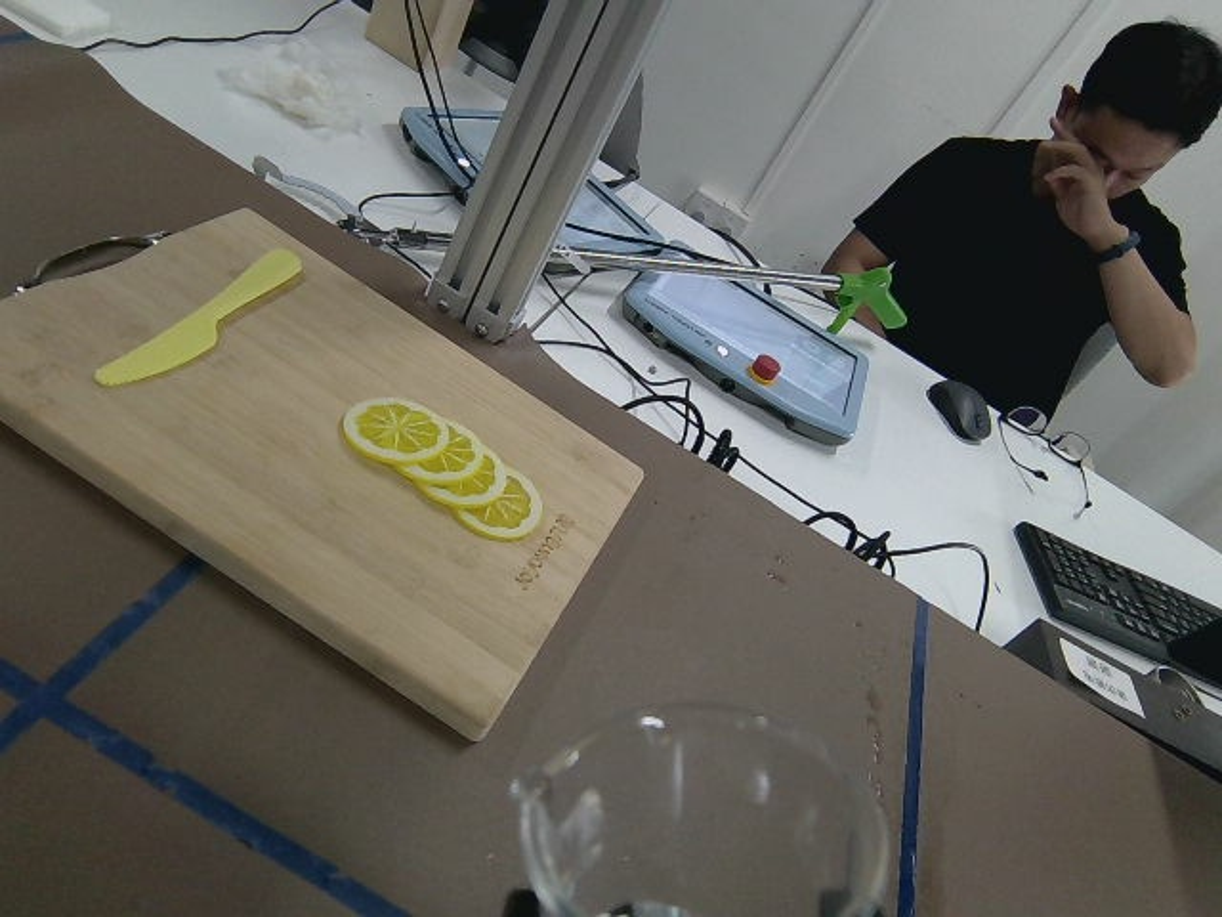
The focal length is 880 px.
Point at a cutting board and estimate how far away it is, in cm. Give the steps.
Location: (226, 449)
Edge pixels: (72, 279), (562, 608)
Span in the image = sqrt((562 - 72)**2 + (608 - 279)**2) = 590 px
Real span ~ 32.3 cm
Distance from the camera = focal length * real span / span in the image = 880 * 32.3 / 590 = 48.2 cm
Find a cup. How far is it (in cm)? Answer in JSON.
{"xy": [690, 810], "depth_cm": 25.0}
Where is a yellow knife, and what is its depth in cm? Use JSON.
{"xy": [193, 335], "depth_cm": 49.1}
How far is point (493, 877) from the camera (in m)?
0.377
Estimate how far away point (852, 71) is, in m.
2.224
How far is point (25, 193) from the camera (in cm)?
54.2
